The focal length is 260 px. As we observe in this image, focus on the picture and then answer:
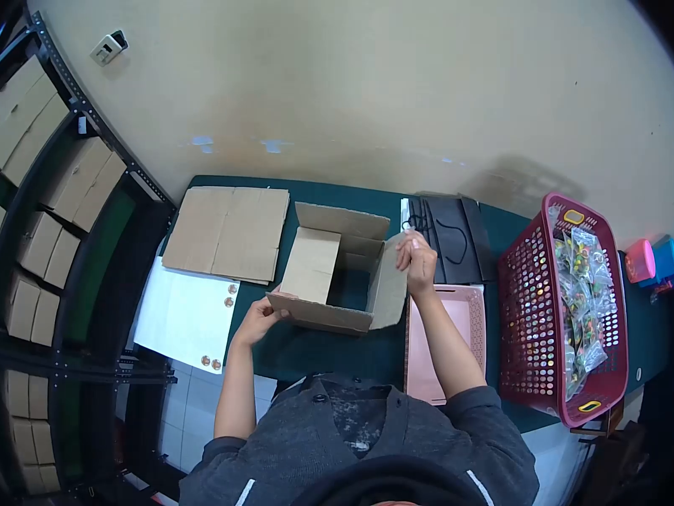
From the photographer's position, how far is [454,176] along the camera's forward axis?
2.444ft

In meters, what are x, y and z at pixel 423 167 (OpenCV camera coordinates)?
(0.272, -0.268, 0.748)

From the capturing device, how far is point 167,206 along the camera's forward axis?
114.7 centimetres

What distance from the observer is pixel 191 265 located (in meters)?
0.730

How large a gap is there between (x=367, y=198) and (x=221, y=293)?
563 mm

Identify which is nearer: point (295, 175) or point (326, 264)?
point (326, 264)

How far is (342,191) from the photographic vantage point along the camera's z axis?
857 millimetres

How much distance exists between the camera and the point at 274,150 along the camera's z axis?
0.747 metres

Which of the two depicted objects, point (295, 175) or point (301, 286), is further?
point (295, 175)

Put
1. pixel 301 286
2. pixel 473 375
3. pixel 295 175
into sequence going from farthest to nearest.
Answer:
pixel 295 175 > pixel 301 286 > pixel 473 375

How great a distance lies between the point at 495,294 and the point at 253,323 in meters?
0.713

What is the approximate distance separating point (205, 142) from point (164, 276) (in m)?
0.475

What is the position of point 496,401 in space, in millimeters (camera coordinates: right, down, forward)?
(268, 243, 316)

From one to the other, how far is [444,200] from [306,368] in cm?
67.2

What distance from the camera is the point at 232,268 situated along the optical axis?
0.724 m

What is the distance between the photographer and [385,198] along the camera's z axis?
85.6 cm

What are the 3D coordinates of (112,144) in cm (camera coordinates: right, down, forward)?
(-84.7, -42.1, 63.7)

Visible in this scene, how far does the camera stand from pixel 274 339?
65.9 centimetres

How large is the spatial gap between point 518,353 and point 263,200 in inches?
34.34

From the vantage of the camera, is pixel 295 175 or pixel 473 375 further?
pixel 295 175

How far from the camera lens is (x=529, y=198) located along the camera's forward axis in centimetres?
69.0

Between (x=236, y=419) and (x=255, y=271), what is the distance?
0.426m

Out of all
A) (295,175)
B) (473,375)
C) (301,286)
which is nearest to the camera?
(473,375)
